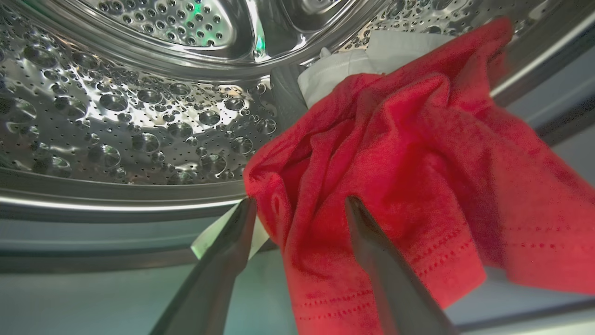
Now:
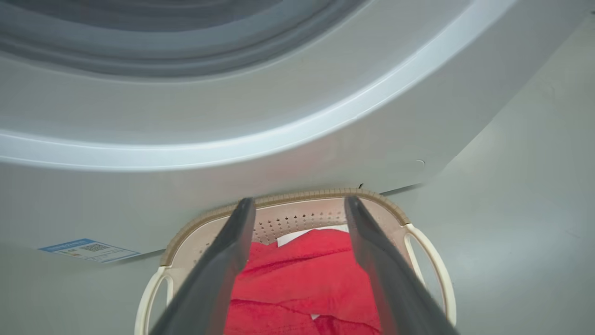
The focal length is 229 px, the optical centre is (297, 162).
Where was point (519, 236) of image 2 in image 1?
out of view
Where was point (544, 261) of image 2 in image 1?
out of view
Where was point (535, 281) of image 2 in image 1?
out of view
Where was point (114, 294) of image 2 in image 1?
out of view
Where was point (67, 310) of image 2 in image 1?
out of view
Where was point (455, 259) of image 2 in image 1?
out of view
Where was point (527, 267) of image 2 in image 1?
out of view
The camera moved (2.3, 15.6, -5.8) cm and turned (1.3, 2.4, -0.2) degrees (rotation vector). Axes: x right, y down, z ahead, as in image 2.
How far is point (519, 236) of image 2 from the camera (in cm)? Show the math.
Match in image 1: out of view, so can't triangulate
Estimated depth ≈ 37.7 cm
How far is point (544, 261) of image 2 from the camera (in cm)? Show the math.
Match in image 1: out of view, so can't triangulate
Estimated depth ≈ 35.5 cm
